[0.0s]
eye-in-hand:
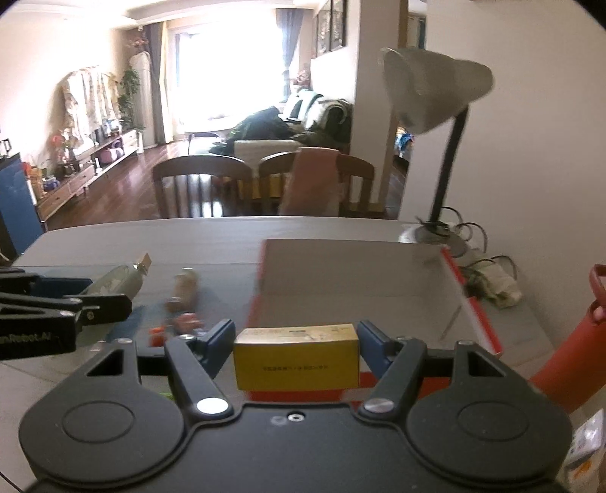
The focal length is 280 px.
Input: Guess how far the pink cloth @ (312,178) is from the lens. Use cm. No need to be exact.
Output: Around 99 cm.
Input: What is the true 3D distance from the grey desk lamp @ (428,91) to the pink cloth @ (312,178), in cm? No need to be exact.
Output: Around 74 cm.
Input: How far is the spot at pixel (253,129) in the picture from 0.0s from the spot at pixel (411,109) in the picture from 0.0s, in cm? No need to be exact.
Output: Around 184 cm.
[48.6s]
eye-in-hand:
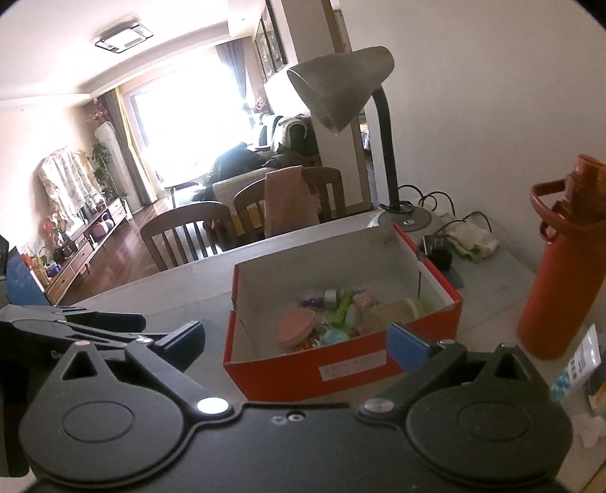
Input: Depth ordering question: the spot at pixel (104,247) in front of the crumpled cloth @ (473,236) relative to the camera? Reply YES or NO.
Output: NO.
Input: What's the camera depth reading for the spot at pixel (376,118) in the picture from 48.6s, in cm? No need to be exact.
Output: Around 93 cm.
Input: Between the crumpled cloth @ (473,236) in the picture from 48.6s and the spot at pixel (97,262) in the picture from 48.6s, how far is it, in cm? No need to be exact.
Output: Around 378 cm.
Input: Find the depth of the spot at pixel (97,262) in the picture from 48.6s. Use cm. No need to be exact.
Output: Around 294 cm.
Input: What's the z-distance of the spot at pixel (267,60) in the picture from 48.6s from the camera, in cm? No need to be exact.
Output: Around 266 cm.
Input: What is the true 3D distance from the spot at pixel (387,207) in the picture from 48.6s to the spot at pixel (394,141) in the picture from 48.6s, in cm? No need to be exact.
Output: Around 41 cm.
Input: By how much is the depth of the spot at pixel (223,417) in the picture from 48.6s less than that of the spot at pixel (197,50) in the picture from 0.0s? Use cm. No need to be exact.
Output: 338 cm.
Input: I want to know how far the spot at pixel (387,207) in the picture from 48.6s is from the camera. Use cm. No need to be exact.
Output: Around 62 cm.
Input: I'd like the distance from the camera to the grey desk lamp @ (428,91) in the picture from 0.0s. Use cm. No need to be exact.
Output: Around 26 cm.
